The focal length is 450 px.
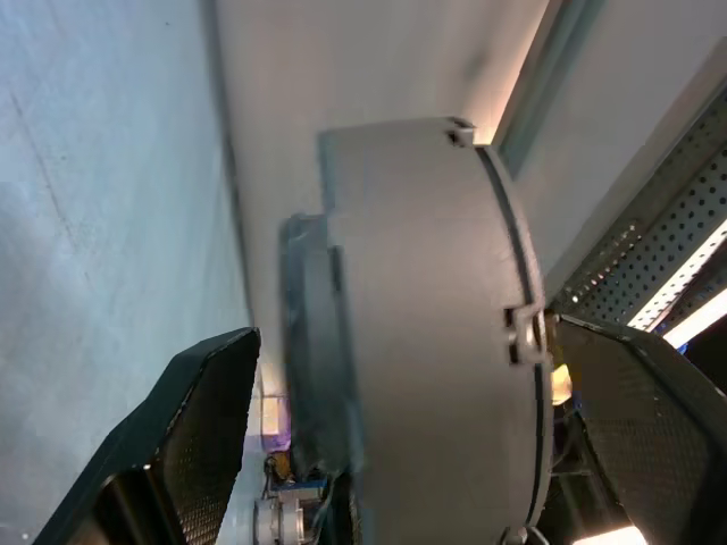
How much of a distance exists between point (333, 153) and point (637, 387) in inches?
2.93

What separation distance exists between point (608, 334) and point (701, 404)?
0.021 metres

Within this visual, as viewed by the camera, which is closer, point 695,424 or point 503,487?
point 695,424

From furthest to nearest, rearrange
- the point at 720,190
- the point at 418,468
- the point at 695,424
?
the point at 720,190, the point at 418,468, the point at 695,424

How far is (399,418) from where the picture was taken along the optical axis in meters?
0.081

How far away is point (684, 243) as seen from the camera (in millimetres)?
635

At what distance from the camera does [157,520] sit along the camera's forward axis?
6.3 centimetres

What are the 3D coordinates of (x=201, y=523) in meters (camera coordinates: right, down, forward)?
(-0.026, 0.041, 0.072)

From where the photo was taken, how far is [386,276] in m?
0.081

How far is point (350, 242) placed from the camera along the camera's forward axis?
0.084 metres

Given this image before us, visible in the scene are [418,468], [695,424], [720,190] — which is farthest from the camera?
[720,190]

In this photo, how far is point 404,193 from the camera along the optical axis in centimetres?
8.9

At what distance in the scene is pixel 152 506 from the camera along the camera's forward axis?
6.2cm

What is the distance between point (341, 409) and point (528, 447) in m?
0.036

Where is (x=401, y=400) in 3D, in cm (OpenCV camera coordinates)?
(0.7, 2.3, 8.1)

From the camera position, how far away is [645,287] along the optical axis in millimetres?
717

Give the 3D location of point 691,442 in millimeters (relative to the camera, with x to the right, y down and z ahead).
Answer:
(47, 24, 64)

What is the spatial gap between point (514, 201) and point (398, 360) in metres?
0.039

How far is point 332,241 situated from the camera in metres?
0.085

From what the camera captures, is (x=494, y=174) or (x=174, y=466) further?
(x=494, y=174)

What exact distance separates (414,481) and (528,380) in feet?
0.095

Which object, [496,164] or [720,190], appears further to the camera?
[720,190]
